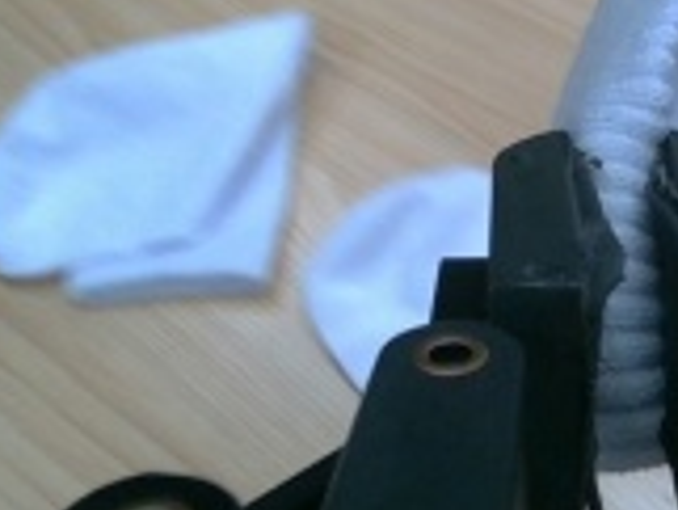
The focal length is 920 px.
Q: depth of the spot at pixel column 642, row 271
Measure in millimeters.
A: Roughly 89 mm from the viewpoint.
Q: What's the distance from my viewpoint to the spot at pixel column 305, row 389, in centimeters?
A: The camera is 30.4 cm from the spot at pixel column 305, row 389.
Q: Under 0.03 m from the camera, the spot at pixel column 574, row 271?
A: no
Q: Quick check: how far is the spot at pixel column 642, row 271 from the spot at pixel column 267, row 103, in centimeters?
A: The distance is about 26.1 cm.
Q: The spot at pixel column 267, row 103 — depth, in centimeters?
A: It's about 33.8 cm away.
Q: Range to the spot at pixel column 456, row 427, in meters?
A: Roughly 0.063 m from the viewpoint.
